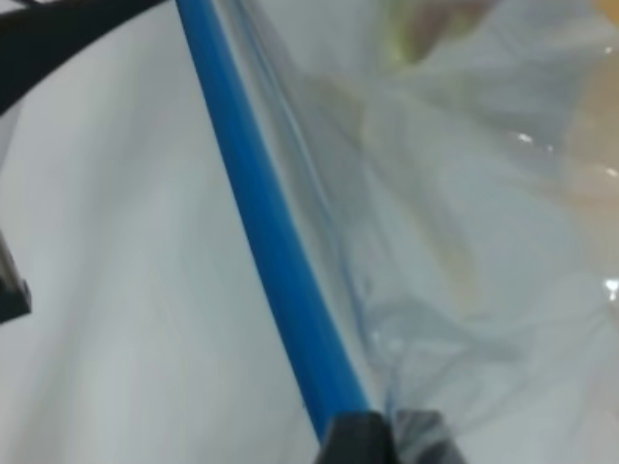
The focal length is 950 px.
1. What's the distance from my viewpoint to pixel <18, 185>?
69 centimetres.
2. distance camera pixel <513, 217>
32 centimetres.
3. How long would a straight line from pixel <273, 380> to pixel <513, 217> be?
13 centimetres.
4. Please report the distance between the lens and pixel <472, 143>.
35 centimetres.
5. How far away does pixel <210, 433> sit from the point where this was shot?
43 centimetres.
6. Which one is more in the foreground, pixel <273, 380> or pixel <546, 315>?
Pixel <546, 315>.
7. how far is pixel <472, 143> from pixel <546, 315> in real life
8 centimetres.
